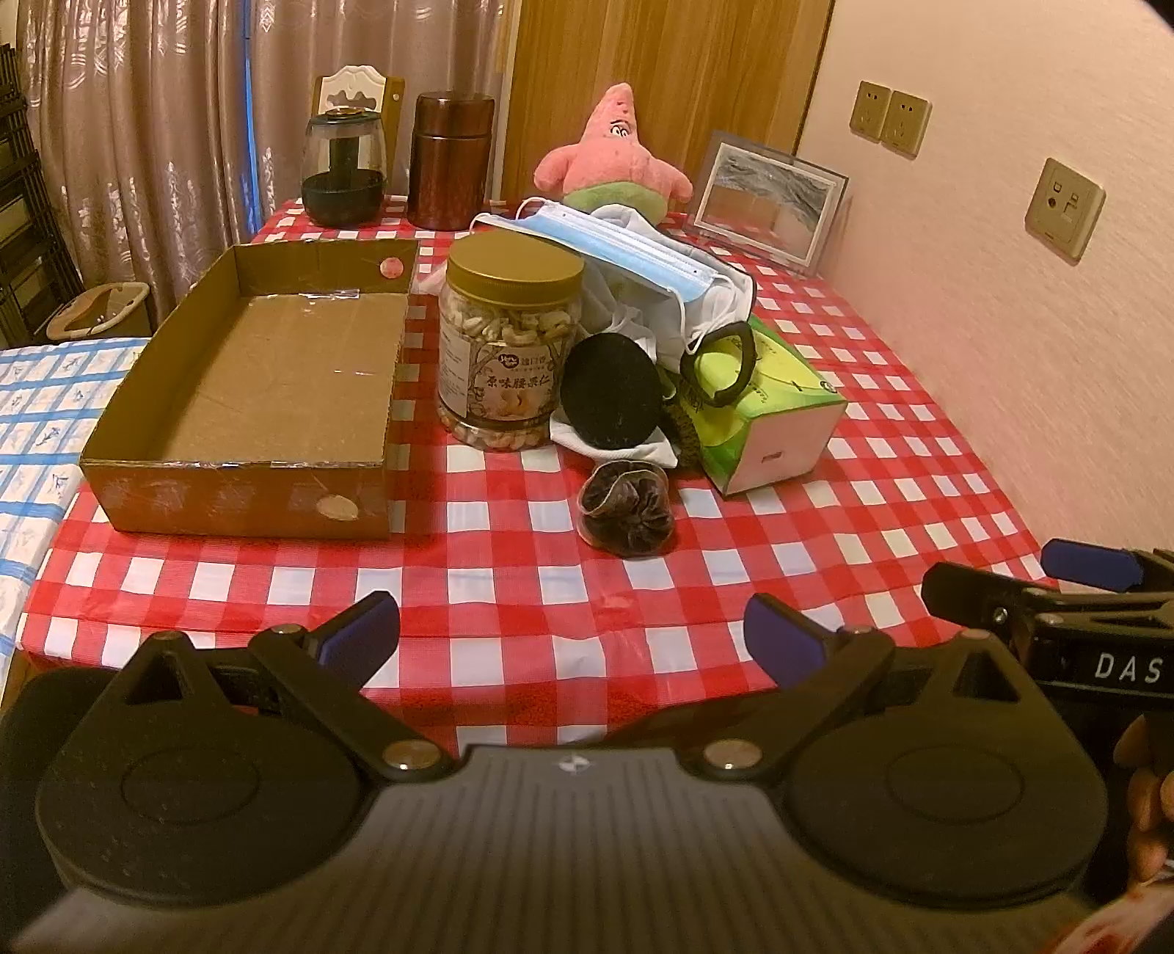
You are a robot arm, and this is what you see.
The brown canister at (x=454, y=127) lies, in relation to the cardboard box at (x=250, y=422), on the right side of it in the image.
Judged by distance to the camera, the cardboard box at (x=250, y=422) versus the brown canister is closer.
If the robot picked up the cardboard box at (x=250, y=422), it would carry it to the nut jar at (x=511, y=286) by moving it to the right in the frame.
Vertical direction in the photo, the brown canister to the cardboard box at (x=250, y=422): down.
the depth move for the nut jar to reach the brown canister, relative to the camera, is farther
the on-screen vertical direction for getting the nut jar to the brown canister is up
